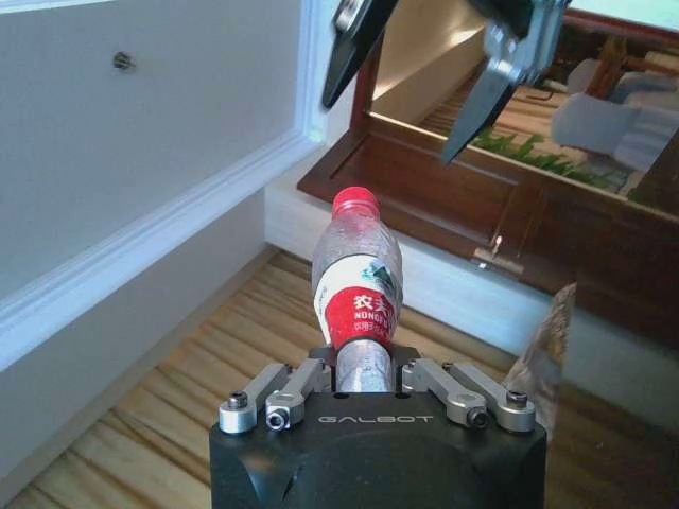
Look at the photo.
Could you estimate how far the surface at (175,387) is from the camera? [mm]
Maybe 2208 millimetres.

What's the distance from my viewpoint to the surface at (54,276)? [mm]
Its depth is about 1590 millimetres.

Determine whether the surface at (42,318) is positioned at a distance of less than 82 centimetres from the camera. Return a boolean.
False

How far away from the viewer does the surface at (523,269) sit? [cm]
That's 193.0 centimetres.

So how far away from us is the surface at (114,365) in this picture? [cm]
I'd estimate 191.1 centimetres.

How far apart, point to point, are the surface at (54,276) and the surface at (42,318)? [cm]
Just about 18.8 centimetres.

